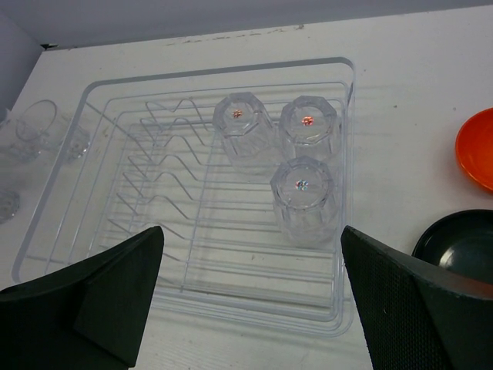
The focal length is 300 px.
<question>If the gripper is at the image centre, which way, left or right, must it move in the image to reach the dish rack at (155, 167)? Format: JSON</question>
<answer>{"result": "left"}</answer>
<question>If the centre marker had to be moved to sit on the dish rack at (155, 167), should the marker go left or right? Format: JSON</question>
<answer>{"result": "left"}</answer>
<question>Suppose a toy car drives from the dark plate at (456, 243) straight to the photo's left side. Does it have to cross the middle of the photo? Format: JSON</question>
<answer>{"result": "yes"}</answer>
